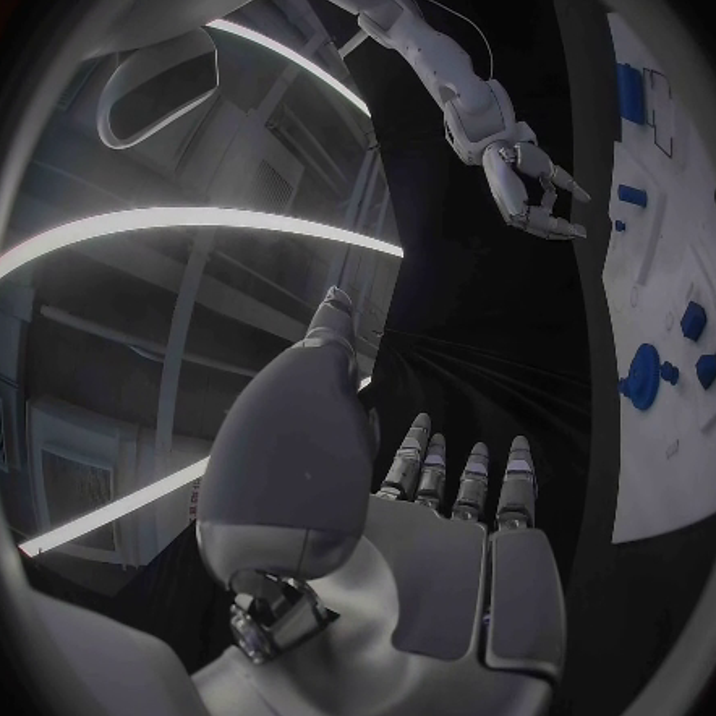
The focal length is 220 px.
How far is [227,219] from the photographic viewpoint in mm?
1248

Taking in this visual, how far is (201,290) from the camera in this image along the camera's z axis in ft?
5.92

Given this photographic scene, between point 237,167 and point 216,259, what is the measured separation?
2.927ft

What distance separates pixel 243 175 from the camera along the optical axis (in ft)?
6.48

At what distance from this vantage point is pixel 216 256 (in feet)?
6.17

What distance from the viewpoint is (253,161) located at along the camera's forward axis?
6.601ft

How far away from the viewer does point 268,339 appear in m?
2.35

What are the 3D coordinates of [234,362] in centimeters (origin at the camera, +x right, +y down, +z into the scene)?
(-131.7, 2.4, 214.7)

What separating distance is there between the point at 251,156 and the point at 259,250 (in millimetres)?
942

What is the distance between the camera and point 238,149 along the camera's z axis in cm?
186.8

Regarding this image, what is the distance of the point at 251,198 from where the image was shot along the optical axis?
2.09m

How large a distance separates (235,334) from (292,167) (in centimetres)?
177.5

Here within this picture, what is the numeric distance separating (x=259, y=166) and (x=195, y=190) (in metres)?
0.78

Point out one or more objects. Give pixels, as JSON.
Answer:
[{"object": "task board", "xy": [666, 290]}]

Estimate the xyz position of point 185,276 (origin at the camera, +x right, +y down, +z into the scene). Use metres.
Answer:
(-1.557, -0.601, 1.608)
